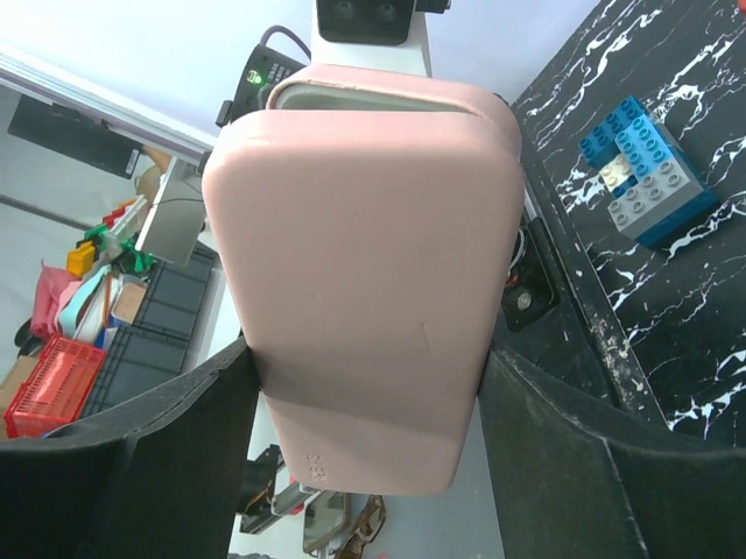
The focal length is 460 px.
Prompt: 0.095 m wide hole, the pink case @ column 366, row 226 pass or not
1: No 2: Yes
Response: 2: Yes

